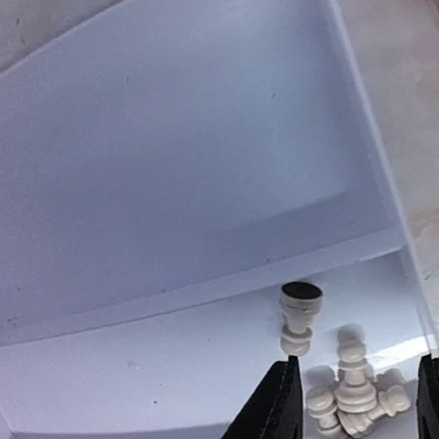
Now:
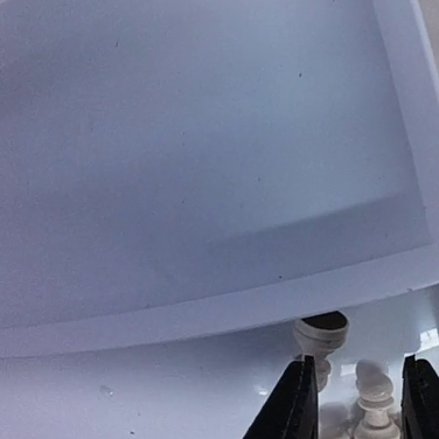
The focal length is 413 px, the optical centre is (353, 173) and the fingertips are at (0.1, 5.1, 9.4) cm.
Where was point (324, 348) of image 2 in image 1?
[304, 315]
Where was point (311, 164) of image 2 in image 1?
[285, 167]
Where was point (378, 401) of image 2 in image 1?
[354, 361]
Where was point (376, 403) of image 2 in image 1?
[352, 363]
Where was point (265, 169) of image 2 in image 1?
[249, 174]
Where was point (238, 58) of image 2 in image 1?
[224, 86]
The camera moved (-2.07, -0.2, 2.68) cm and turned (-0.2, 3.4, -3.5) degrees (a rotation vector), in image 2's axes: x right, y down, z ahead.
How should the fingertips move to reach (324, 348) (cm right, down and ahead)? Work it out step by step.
In image 1: (304, 315)
Lens distortion: significant, but it mostly cancels in the depth
With the camera's turn undone = (304, 315) rotated by (0.2, -3.4, 3.5) degrees = (270, 311)
Disparity in x = 270 - 324 = -54 px
Pixels from centre = 270 - 353 = -83 px
Depth = (focal length · move right - pixels from centre · move ahead) / disparity = (413 · (-2.07) - (-83) · 2.68) / (-54) = (-854.91 - (-222.44)) / (-54) = -632.47 / (-54) = 11.7 cm
Right of the camera ≈ -0.9 cm
Down from the camera ≈ 5.3 cm
Offset = (right, down, depth) - fingertips = (-0.9, 5.3, 11.7) - (0.1, 5.1, 9.4) = (-1.0, 0.2, 2.3) cm
Between the fingers? no
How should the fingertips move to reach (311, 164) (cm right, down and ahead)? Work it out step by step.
In image 1: (285, 167)
Lens distortion: small
With the camera's turn undone = (285, 167) rotated by (0.2, -3.4, 3.5) degrees = (260, 161)
Disparity in x = 260 - 311 = -51 px
Pixels from centre = 260 - 353 = -93 px
Depth = (focal length · move right - pixels from centre · move ahead) / disparity = (413 · (-2.07) - (-93) · 2.68) / (-51) = (-854.91 - (-249.24)) / (-51) = -605.67 / (-51) = 11.9 cm
Right of the camera = (x - centre x) · depth / focal length = (311 - 353) · 11.9 / 413 = -1.2 cm
Down from the camera = (y - centre y) · depth / focal length = (164 - 173) · 11.9 / 413 = -0.3 cm
Offset = (right, down, depth) - fingertips = (-1.2, -0.3, 11.9) - (0.1, 5.1, 9.4) = (-1.3, -5.4, 2.5) cm
Between the fingers? no
